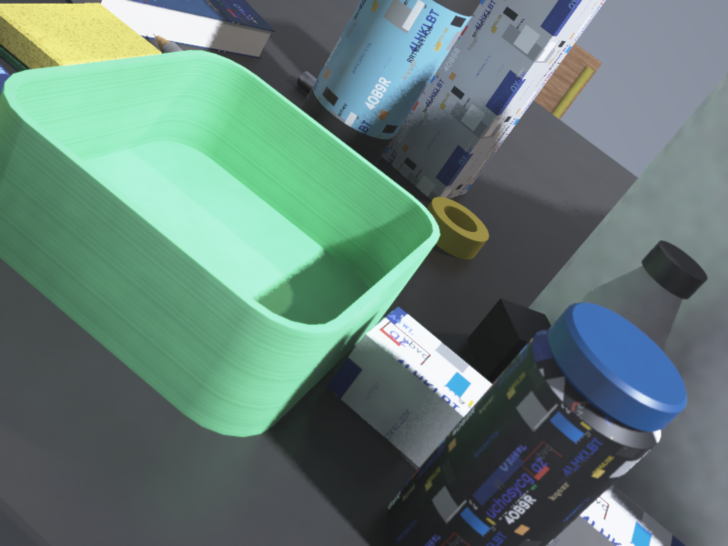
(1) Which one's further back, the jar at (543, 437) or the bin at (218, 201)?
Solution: The bin.
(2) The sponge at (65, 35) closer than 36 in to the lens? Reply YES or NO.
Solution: YES.
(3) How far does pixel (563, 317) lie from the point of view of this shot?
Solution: 12.3 in.
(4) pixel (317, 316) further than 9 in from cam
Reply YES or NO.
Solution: YES.
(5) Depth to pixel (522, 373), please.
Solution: 12.4 in.
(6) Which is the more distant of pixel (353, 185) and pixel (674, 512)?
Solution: Pixel (353, 185).
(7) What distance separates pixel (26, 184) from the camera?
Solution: 13.9 in.
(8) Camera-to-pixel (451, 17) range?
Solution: 22.5 in.
